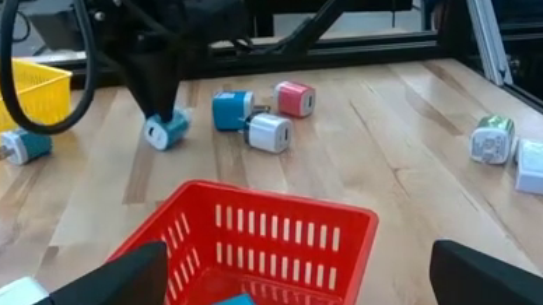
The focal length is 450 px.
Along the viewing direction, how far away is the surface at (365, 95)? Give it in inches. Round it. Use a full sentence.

The camera's distance to the surface at (365, 95) comes out to 21 inches.

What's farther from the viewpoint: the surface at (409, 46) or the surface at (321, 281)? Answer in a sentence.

Of the surface at (409, 46) and the surface at (321, 281), the more remote from the camera is the surface at (409, 46).

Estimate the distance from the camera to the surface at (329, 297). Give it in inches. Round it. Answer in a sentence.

Along the camera's viewing axis, the surface at (329, 297) is 10 inches out.

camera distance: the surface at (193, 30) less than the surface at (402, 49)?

yes

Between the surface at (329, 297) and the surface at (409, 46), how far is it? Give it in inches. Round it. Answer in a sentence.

distance from the surface at (409, 46) to the surface at (329, 297) is roughly 18 inches

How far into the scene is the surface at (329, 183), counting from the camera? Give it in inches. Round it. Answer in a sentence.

The range from the camera to the surface at (329, 183) is 14 inches.

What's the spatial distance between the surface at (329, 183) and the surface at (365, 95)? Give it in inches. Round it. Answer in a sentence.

The real-world distance between the surface at (329, 183) and the surface at (365, 95) is approximately 8 inches.

